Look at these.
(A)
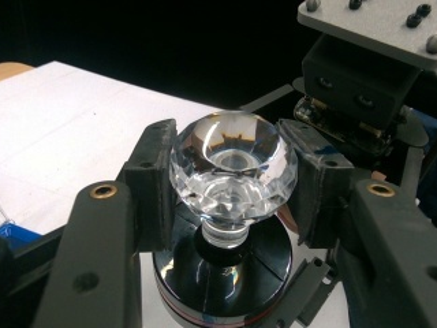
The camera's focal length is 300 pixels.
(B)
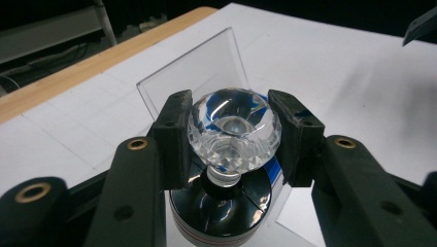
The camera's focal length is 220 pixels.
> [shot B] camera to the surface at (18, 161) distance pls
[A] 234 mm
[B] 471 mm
[A] 234 mm
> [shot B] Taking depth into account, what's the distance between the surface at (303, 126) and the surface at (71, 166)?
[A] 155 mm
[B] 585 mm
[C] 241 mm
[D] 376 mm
[C] 241 mm
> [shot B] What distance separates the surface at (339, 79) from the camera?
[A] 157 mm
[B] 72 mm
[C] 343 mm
[C] 343 mm
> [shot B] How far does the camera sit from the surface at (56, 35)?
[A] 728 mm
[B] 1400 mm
[B] 1400 mm
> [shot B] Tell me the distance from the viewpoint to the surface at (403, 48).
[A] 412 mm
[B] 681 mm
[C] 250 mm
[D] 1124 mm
[A] 412 mm
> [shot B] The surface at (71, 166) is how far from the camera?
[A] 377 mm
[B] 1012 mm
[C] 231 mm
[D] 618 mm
[C] 231 mm
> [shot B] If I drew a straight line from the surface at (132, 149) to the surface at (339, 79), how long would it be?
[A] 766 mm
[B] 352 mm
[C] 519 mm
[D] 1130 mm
[B] 352 mm
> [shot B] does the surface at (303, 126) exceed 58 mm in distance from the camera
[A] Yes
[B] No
[A] Yes
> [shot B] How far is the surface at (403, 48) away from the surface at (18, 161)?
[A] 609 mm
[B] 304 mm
[A] 609 mm
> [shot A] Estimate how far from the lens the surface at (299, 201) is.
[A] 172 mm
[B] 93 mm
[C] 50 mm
[B] 93 mm
